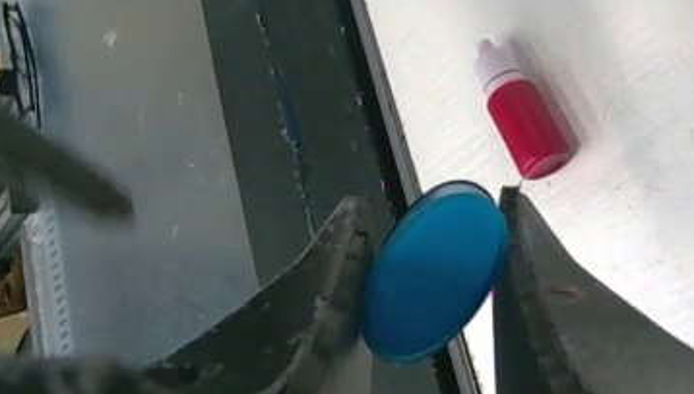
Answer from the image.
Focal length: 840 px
<question>Report the depth value at pixel <156, 129>. Report lengths in metres.</question>
<answer>The depth at pixel <156, 129> is 0.61 metres.</answer>
<question>Work out how far pixel <316, 193> is from pixel <691, 292>. Report lengths in metres.</question>
<answer>The direct distance between pixel <316, 193> and pixel <691, 292> works out to 0.22 metres.</answer>
<question>From where the camera is, is pixel <691, 292> the more distant one compared to pixel <274, 26>?</question>
<answer>nope</answer>
<question>I want to know how far pixel <576, 131> is from the camera. Report lengths in metres.</question>
<answer>From the lens, pixel <576, 131> is about 0.30 metres away.</answer>
<question>Checking: how far is pixel <316, 193> from my camera right now in metres?</question>
<answer>The depth of pixel <316, 193> is 0.44 metres.</answer>
<question>What depth does the camera see pixel <179, 179> at in metres?</question>
<answer>In camera coordinates, pixel <179, 179> has a depth of 0.58 metres.</answer>
<question>the depth at pixel <282, 342> in metres?</question>
<answer>The camera is separated from pixel <282, 342> by 0.09 metres.</answer>
<question>Estimate the true distance between pixel <179, 179> and pixel <576, 131>. Report lengths in metres.</question>
<answer>The segment joining pixel <179, 179> and pixel <576, 131> has a length of 0.34 metres.</answer>
